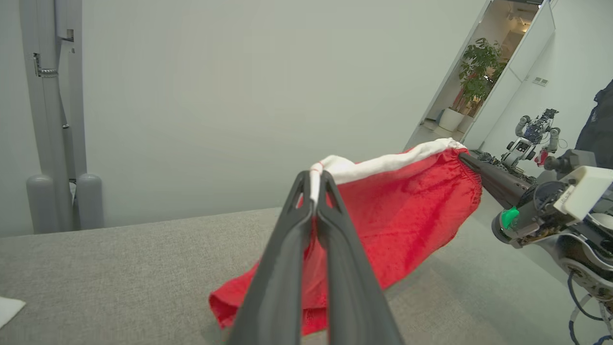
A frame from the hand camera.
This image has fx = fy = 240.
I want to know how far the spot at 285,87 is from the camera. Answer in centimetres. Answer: 51.4
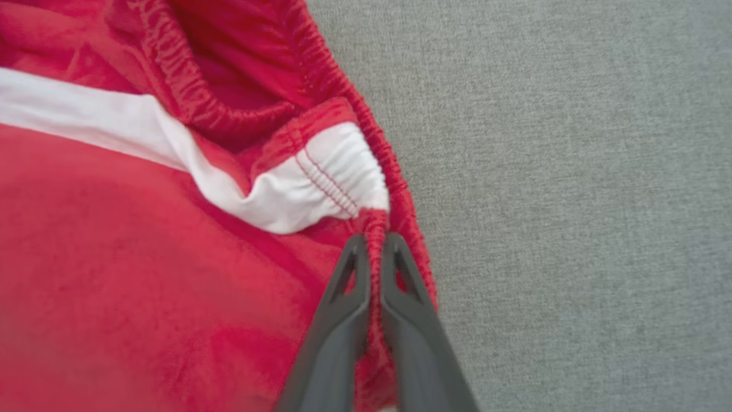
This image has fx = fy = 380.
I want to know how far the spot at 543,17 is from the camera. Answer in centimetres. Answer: 15.6
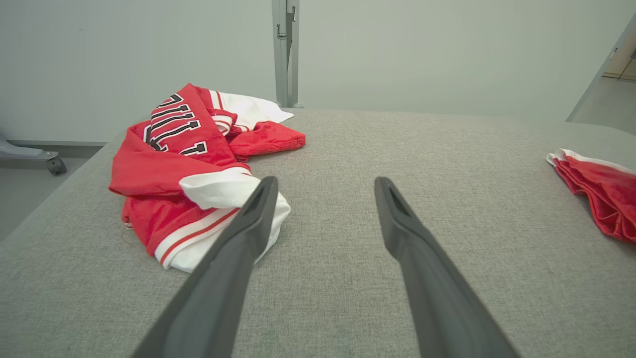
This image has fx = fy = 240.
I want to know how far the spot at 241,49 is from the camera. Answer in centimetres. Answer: 61.3
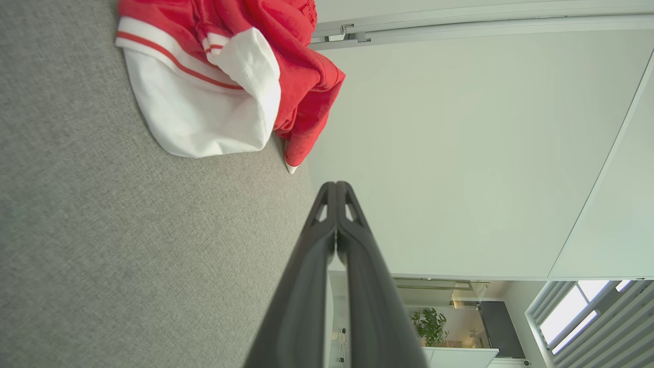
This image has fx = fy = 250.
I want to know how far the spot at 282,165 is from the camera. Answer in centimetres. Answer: 31.5
